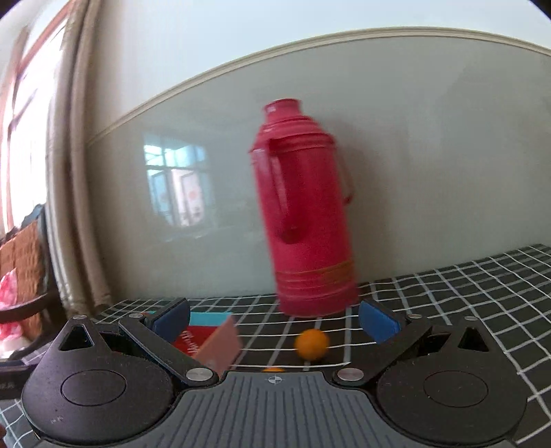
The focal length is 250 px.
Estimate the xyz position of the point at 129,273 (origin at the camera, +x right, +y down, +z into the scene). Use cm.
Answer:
(-43.6, 10.9, 68.8)

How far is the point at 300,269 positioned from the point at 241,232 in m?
0.21

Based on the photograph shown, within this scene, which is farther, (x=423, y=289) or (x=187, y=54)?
(x=187, y=54)

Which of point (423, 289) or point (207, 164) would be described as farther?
point (207, 164)

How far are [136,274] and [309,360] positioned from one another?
599 mm

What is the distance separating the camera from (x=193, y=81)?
0.55m

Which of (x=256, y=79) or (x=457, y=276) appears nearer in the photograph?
(x=457, y=276)

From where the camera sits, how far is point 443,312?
295mm

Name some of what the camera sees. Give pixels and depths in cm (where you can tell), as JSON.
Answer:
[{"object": "tall pink thermos flask", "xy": [306, 221], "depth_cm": 37.5}, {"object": "small orange fruit", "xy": [273, 369]}]

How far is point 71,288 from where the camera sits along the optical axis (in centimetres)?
57.0

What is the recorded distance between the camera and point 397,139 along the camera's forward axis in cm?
45.1

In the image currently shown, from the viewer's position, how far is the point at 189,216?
23.63 inches

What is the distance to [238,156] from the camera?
0.55m

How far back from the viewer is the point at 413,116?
17.04 inches

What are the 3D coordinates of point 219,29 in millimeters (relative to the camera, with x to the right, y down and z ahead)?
(-147, -568, 521)

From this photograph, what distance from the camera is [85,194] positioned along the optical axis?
62.2cm

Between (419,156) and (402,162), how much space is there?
4.1 cm

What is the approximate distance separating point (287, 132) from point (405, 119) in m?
0.28
